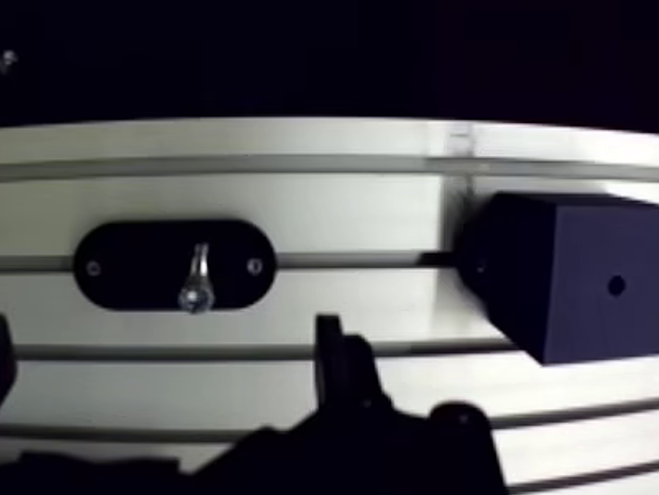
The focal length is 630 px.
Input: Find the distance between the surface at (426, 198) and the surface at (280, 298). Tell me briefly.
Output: Around 9.4 centimeters.
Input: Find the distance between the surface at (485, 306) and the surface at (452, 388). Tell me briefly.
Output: Around 5.2 centimeters.
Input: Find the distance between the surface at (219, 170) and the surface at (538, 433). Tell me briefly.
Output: Around 24.7 centimeters.
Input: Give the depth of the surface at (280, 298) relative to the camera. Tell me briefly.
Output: Roughly 33.1 centimeters.
